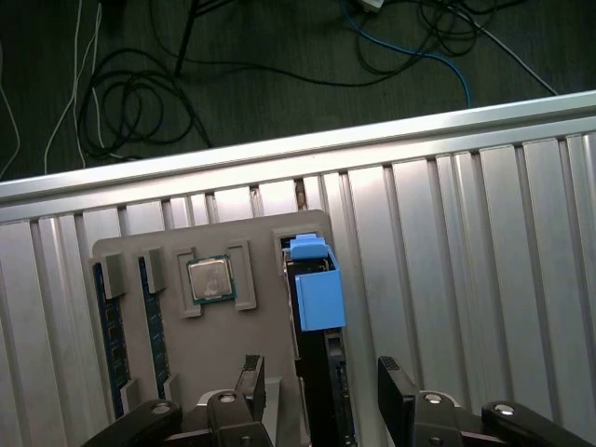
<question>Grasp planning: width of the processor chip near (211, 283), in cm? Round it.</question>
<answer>3 cm wide.</answer>
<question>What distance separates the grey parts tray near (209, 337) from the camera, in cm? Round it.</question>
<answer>32 cm, roughly.</answer>
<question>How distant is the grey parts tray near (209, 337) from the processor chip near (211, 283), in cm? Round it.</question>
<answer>Estimated: 5 cm.</answer>
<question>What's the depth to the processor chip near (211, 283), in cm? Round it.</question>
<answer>About 31 cm from the camera.</answer>
